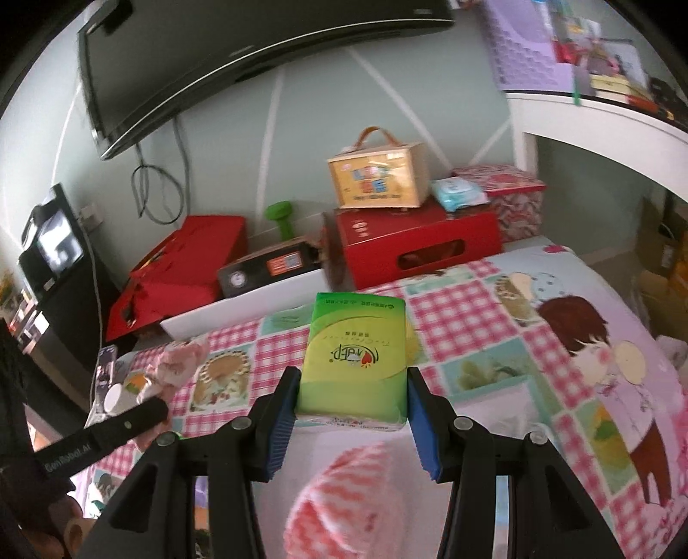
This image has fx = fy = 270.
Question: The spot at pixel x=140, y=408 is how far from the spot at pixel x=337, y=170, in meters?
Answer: 0.576

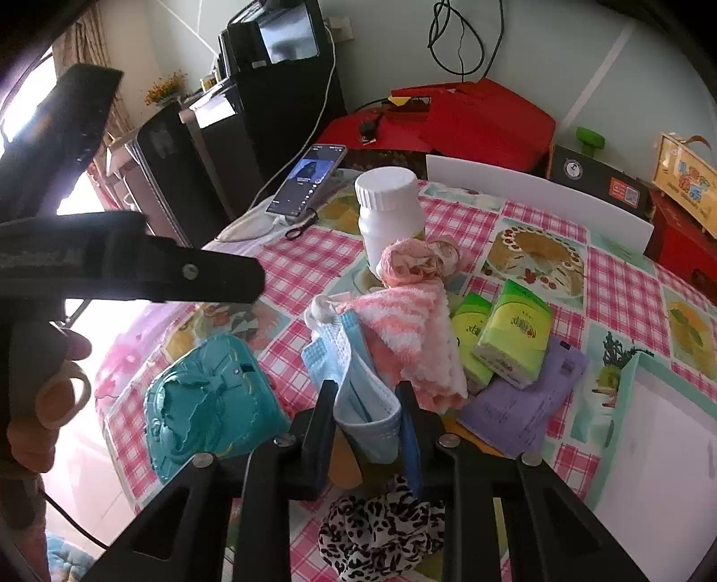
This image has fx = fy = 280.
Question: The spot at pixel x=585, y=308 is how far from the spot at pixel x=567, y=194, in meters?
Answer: 0.214

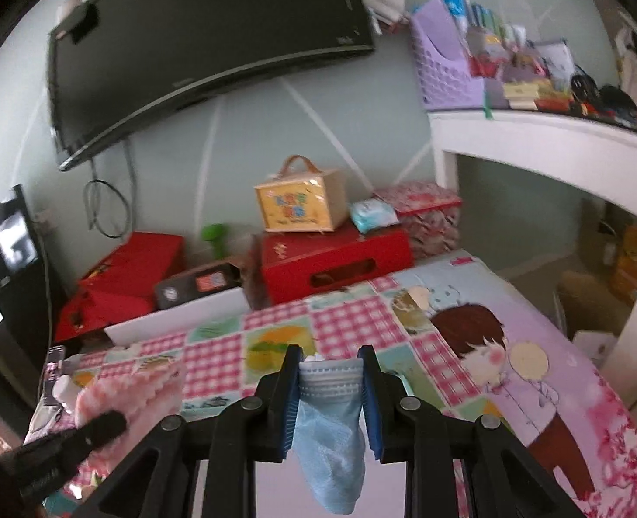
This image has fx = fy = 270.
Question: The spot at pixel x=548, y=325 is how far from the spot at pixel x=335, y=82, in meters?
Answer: 0.750

